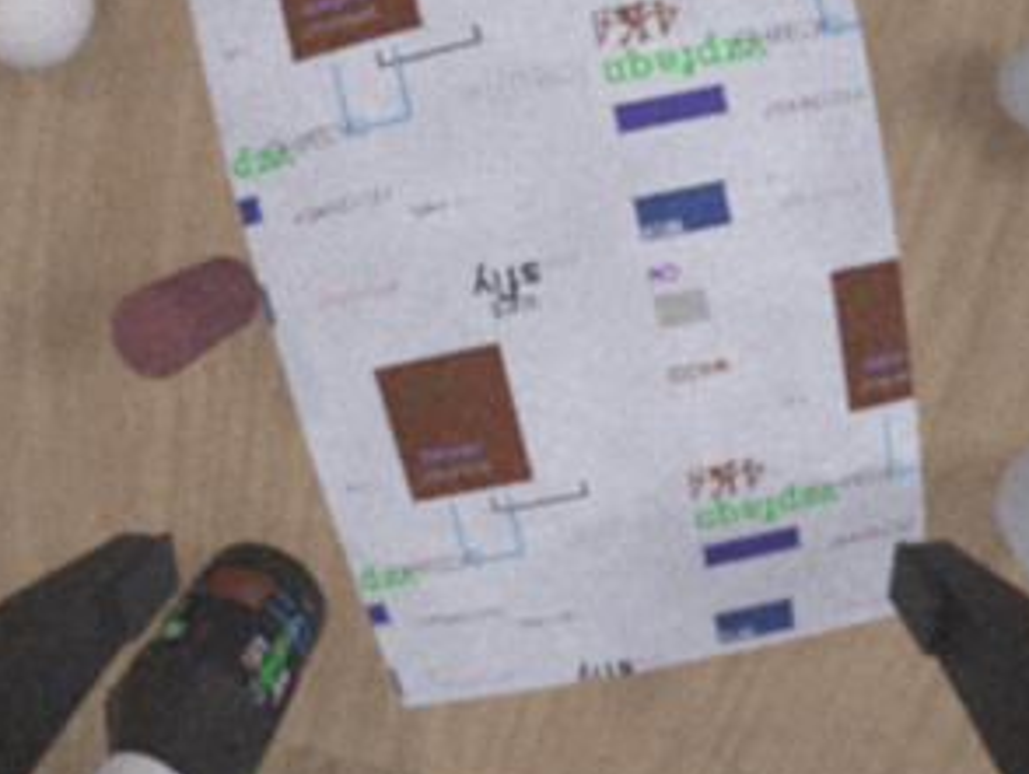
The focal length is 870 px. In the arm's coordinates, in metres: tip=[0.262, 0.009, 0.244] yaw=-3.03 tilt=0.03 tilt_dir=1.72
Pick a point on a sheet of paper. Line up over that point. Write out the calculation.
Sheet of paper: at (575, 239)
Going straight down, the gripper lands at: (558, 306)
Error right in the image ≈ 0.005 m
Error up in the image ≈ 0.022 m
Image right, in the arm's axes = (cos(yaw), sin(yaw)) = (cos(-3.03), sin(-3.03)) = (-0.994, -0.111)
Image up, in the arm's axes = (-sin(yaw), cos(yaw)) = (0.111, -0.994)
Move = error right · image right + error up · image up = 0.005 · (-0.994, -0.111) + 0.022 · (0.111, -0.994) = (-0.003, -0.022) m
Goal = tip + move = (0.262, 0.009) + (-0.003, -0.022) = (0.259, -0.013) m
Distance to move = √((-0.003)² + (-0.022)²) = 0.022 m
Lined up already (within 0.02 m)? 0.022 ≥ 0.02, so no
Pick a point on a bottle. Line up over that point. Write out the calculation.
Bottle: at (204, 698)
Going straight down, the gripper lands at: (558, 306)
Error right in the image ≈ -0.100 m
Error up in the image ≈ -0.094 m
Image right, in the arm's axes = (cos(yaw), sin(yaw)) = (cos(-3.03), sin(-3.03)) = (-0.994, -0.111)
Image up, in the arm's axes = (-sin(yaw), cos(yaw)) = (0.111, -0.994)
Move = error right · image right + error up · image up = -0.100 · (-0.994, -0.111) + (-0.094) · (0.111, -0.994) = (0.089, 0.105) m
Goal = tip + move = (0.262, 0.009) + (0.089, 0.105) = (0.351, 0.114) m
Distance to move = √(0.089² + 0.105²) = 0.138 m
Lined up already (within 0.02 m)? 0.138 ≥ 0.02, so no
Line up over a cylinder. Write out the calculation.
Cylinder: at (183, 316)
Going straight down, the gripper lands at: (558, 306)
Error right in the image ≈ -0.101 m
Error up in the image ≈ 0.010 m
Image right, in the arm's axes = (cos(yaw), sin(yaw)) = (cos(-3.03), sin(-3.03)) = (-0.994, -0.111)
Image up, in the arm's axes = (-sin(yaw), cos(yaw)) = (0.111, -0.994)
Move = error right · image right + error up · image up = -0.101 · (-0.994, -0.111) + 0.010 · (0.111, -0.994) = (0.102, 0.001) m
Goal = tip + move = (0.262, 0.009) + (0.102, 0.001) = (0.364, 0.010) m
Distance to move = √(0.102² + 0.001²) = 0.102 m
Lined up already (within 0.02 m)? 0.102 ≥ 0.02, so no
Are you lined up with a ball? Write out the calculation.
Ball: at (36, 12)
Going straight down, the gripper lands at: (558, 306)
Error right in the image ≈ -0.160 m
Error up in the image ≈ 0.104 m
Image right, in the arm's axes = (cos(yaw), sin(yaw)) = (cos(-3.03), sin(-3.03)) = (-0.994, -0.111)
Image up, in the arm's axes = (-sin(yaw), cos(yaw)) = (0.111, -0.994)
Move = error right · image right + error up · image up = -0.160 · (-0.994, -0.111) + 0.104 · (0.111, -0.994) = (0.171, -0.086) m
Goal = tip + move = (0.262, 0.009) + (0.171, -0.086) = (0.433, -0.077) m
Distance to move = √(0.171² + (-0.086)²) = 0.191 m
Lined up (within 0.02 m)? 0.191 ≥ 0.02, so no
